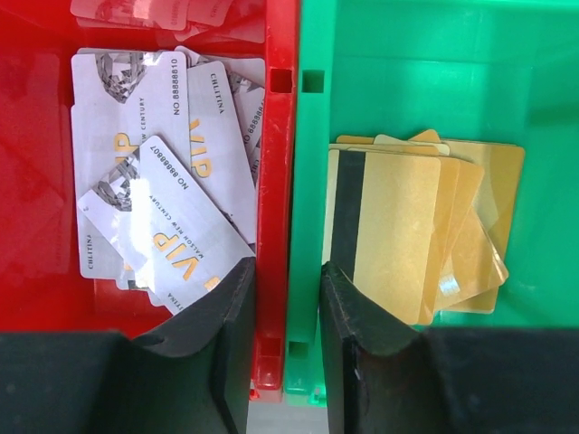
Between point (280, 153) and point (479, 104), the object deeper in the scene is point (479, 104).
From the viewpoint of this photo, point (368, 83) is 0.189 m away.
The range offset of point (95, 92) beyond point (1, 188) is 0.032 m.
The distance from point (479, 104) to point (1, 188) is 0.211 m.
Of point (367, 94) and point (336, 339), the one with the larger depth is point (367, 94).
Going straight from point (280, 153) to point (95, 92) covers 0.113 m.
